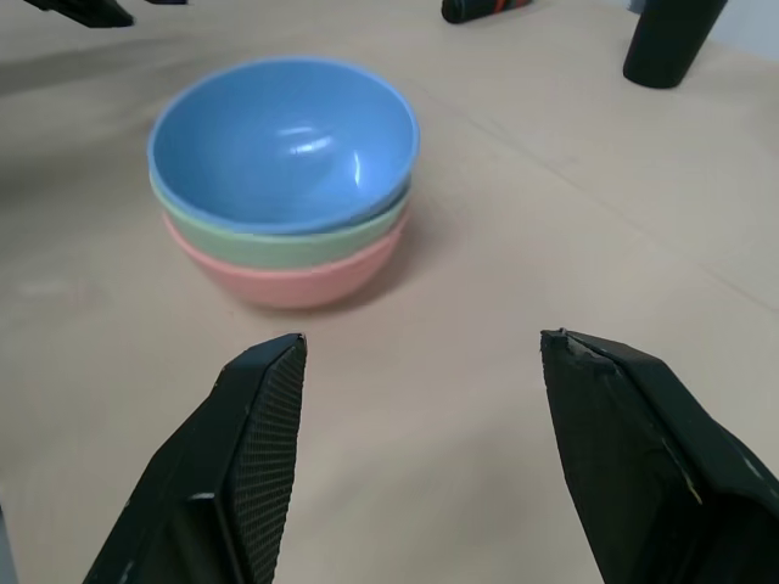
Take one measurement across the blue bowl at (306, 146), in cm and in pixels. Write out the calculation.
True size ≈ 13.3 cm
Opposite edges: (149, 146), (419, 146)
Size in the image = 419 - 149 = 270 px
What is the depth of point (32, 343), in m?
0.253
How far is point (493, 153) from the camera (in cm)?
38.7
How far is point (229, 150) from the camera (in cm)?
28.2
